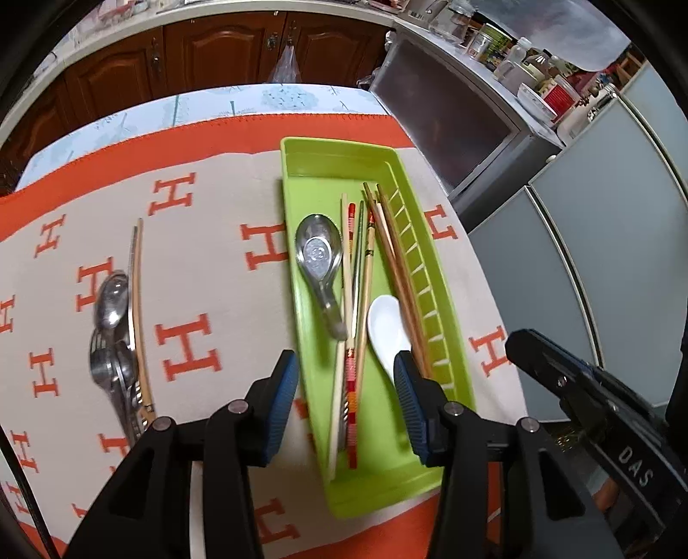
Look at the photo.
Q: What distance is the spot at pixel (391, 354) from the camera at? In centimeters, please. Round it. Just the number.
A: 20
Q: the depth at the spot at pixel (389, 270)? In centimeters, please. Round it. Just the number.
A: 24
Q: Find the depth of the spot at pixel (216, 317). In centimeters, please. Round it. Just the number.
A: 19
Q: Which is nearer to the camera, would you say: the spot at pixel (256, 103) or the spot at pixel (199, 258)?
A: spot at pixel (199, 258)
